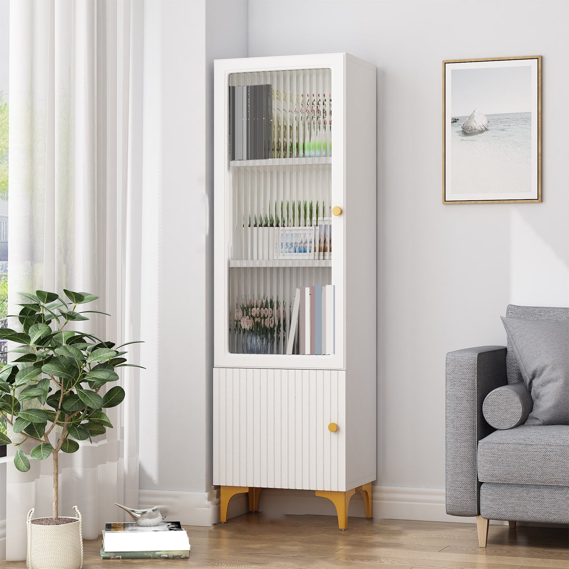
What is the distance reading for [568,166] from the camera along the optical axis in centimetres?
589

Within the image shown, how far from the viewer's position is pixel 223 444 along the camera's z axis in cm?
584

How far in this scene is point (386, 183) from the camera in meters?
6.24

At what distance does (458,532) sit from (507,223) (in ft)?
4.34

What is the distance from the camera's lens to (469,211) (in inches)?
240

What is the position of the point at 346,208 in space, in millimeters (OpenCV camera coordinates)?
(247, -305, 5702)

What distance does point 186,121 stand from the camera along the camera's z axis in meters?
5.96

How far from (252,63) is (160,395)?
1.43 meters

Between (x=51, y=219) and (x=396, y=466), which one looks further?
(x=396, y=466)

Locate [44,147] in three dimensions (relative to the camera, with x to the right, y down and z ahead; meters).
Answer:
(-0.84, -0.48, 4.96)

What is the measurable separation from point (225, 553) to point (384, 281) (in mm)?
1673

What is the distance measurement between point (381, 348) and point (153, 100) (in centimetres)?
146

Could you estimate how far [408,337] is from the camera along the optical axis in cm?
618

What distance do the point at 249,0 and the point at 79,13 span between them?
1553 mm

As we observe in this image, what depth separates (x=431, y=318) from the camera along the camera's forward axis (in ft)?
20.2

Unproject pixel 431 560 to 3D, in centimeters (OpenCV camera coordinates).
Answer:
(50, 94, 486)

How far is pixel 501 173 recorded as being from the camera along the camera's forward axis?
19.7 feet

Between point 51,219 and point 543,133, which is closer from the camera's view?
point 51,219

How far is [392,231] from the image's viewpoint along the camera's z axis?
6225 millimetres

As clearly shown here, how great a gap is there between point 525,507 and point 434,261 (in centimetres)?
161
